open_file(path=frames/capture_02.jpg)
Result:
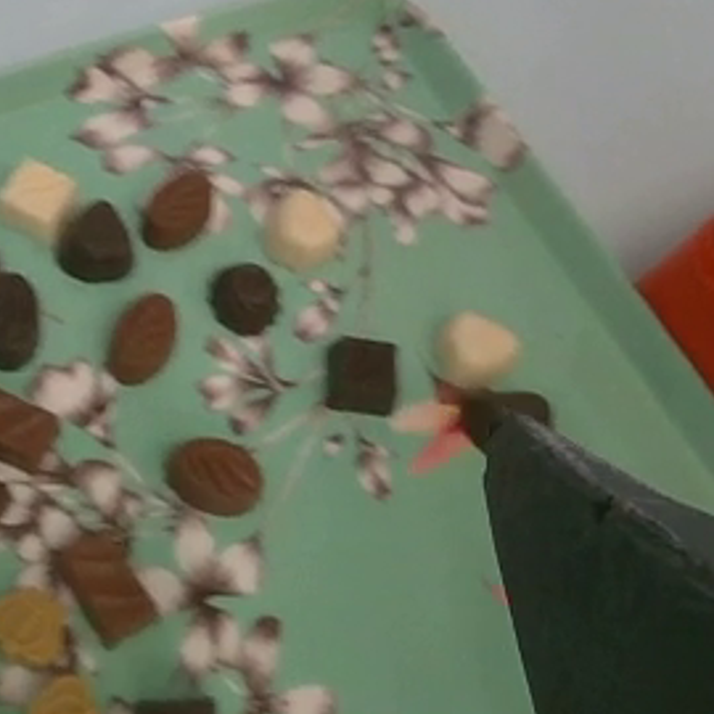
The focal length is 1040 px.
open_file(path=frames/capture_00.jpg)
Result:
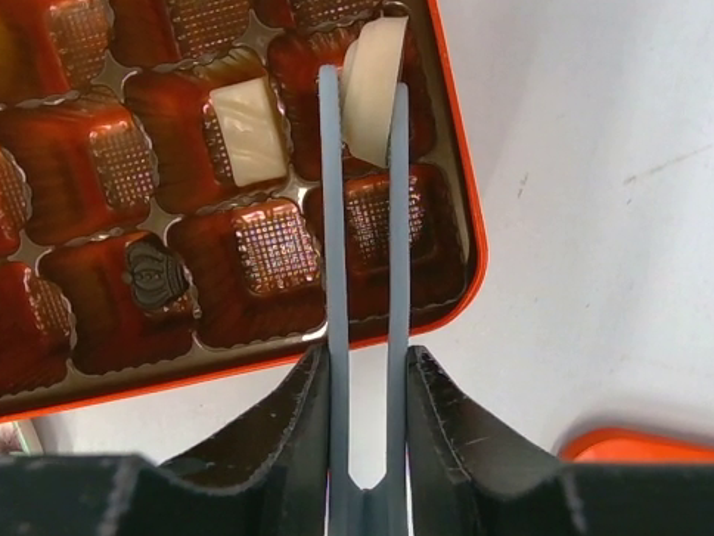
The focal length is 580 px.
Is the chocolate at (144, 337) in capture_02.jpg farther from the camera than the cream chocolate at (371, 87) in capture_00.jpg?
Yes.
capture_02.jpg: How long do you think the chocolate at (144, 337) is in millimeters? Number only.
35
